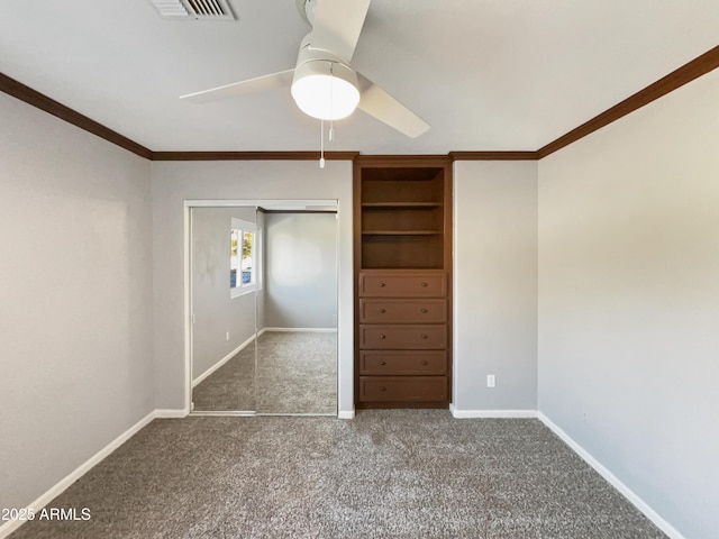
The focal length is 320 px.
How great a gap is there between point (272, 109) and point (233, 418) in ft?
8.79

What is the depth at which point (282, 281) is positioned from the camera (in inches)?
132

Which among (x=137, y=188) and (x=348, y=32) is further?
(x=137, y=188)

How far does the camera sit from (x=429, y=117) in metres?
2.19

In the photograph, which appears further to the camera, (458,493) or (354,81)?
(458,493)

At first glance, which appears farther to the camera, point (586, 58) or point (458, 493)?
point (458, 493)

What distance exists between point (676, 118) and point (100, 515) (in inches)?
154

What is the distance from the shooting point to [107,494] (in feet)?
6.56

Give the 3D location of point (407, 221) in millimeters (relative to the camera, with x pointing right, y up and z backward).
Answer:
(515, 515, -3418)

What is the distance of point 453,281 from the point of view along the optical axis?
3.03 meters

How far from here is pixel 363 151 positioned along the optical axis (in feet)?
9.47

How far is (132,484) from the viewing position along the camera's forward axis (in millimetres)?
2088

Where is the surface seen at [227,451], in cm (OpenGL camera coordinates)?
(-102, -141, -245)

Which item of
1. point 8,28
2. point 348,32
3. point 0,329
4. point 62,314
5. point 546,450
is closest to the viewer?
point 348,32

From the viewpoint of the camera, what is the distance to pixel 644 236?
1.89 meters

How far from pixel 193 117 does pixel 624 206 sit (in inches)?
115

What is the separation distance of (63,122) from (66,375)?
1.65 meters

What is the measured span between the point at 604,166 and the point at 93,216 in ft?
12.0

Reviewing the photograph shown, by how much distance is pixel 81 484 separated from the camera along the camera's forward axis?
2.08 metres

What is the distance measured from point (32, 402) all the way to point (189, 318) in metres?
1.27

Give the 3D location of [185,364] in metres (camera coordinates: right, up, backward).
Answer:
(-1.66, -0.91, -3.02)

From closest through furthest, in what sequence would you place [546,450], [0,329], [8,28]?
[8,28] → [0,329] → [546,450]

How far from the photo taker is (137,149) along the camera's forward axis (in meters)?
2.75
